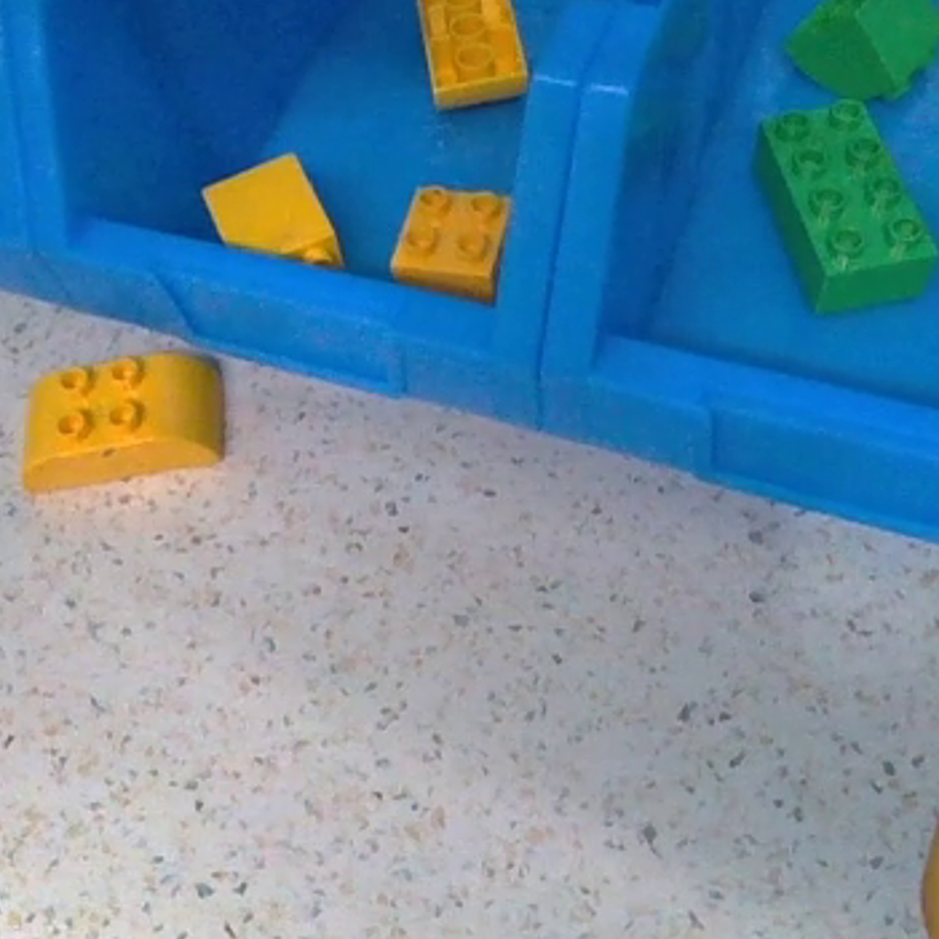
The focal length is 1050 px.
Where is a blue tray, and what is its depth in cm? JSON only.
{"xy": [817, 458], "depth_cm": 24.7}
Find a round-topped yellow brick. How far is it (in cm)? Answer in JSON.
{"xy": [124, 415], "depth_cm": 31.1}
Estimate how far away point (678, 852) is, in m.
0.247
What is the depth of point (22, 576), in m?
0.314
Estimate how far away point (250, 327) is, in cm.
29.6
